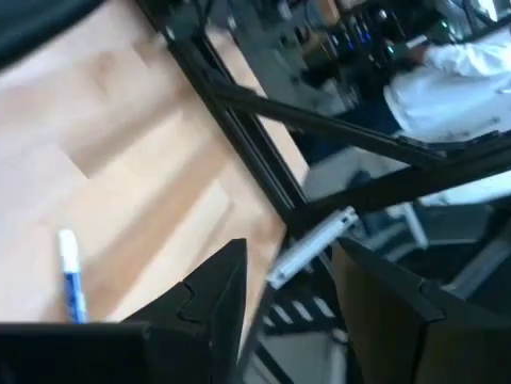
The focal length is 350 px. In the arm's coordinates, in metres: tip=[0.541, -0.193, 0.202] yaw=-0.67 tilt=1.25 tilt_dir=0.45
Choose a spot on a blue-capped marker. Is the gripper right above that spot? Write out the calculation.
Blue-capped marker: pixel (72, 275)
Spot straight below the gripper: (14, 356)
Error right in the image ≈ 0.012 m
Error up in the image ≈ 0.056 m
Image right, in the arm's axes = (cos(yaw), sin(yaw)) = (cos(-0.67), sin(-0.67)) = (0.784, -0.621)
Image up, in the arm's axes = (-sin(yaw), cos(yaw)) = (0.621, 0.784)
Move = error right × image right + error up × image up = 0.012 × (0.784, -0.621) + 0.056 × (0.621, 0.784) = (0.044, 0.036) m
Target = tip + move = (0.541, -0.193) + (0.044, 0.036) = (0.585, -0.157) m
Length of the move = √(0.044² + 0.036²) = 0.057 m
Lined up (within 0.02 m)? 0.057 ≥ 0.02, so no
